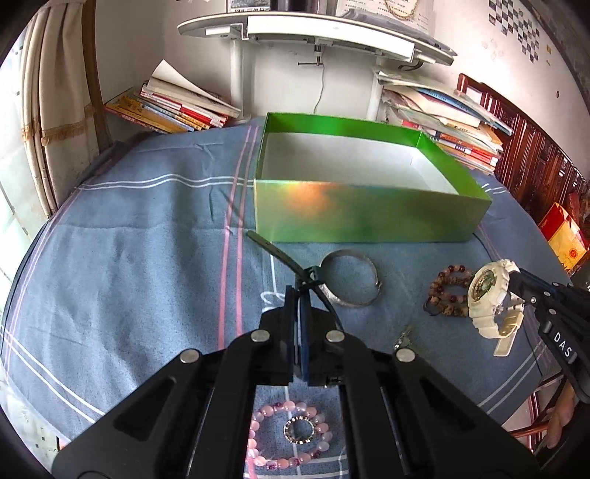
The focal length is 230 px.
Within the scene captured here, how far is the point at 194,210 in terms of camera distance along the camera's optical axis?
25.6 cm

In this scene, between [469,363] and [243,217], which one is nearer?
[469,363]

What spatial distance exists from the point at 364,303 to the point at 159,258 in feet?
0.658

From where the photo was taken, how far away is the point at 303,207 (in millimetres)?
194

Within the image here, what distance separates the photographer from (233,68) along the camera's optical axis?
40.0 cm

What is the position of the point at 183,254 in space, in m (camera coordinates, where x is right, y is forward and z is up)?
(-0.111, 0.207, -0.021)

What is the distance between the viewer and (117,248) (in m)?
0.204

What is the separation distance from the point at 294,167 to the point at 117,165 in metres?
0.360

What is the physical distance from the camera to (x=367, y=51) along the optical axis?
1.115ft

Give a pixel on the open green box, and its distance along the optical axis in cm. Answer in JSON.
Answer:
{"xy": [368, 213], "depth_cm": 20.3}

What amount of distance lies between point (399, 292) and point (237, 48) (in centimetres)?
54.8

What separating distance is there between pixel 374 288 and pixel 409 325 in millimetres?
49

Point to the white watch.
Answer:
(486, 301)

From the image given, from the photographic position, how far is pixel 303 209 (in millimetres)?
196

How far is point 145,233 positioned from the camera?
223 mm

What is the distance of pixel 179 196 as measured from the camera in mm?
266

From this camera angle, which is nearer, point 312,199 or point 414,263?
point 312,199

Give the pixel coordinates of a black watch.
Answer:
(274, 251)

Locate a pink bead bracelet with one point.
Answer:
(288,438)

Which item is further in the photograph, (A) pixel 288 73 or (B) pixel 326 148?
(A) pixel 288 73

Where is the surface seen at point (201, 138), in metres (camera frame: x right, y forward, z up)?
(-0.185, 0.398, 0.191)

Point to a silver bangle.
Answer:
(350,282)
